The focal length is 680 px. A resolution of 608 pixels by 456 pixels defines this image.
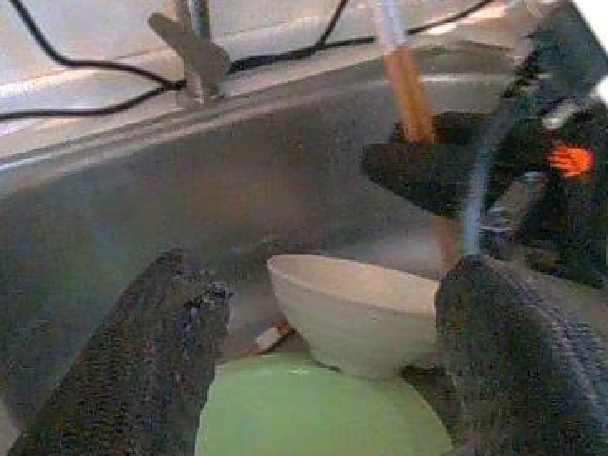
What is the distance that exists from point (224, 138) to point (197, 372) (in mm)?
470

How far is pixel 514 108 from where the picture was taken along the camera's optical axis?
0.21m

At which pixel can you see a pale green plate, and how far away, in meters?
(294, 441), 0.457 meters

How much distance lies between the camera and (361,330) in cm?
47.3

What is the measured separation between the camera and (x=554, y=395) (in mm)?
71

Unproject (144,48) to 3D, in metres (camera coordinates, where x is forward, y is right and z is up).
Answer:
(0.583, -0.141, 0.157)

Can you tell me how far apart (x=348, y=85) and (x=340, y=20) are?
0.12 metres

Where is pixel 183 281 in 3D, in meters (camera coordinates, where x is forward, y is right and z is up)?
(0.091, -0.017, -0.007)

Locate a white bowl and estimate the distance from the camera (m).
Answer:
[353, 314], 0.466 m

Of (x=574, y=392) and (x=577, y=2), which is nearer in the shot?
(x=574, y=392)

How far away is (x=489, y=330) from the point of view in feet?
0.28

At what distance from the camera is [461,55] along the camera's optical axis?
25.20 inches

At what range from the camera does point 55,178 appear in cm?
46.4

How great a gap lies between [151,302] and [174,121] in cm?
46.6

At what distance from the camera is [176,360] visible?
0.08m

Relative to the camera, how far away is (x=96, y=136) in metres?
0.51

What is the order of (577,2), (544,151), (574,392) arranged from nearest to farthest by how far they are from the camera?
1. (574,392)
2. (577,2)
3. (544,151)

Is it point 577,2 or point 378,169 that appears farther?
point 378,169

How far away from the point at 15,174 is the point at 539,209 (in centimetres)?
36.5
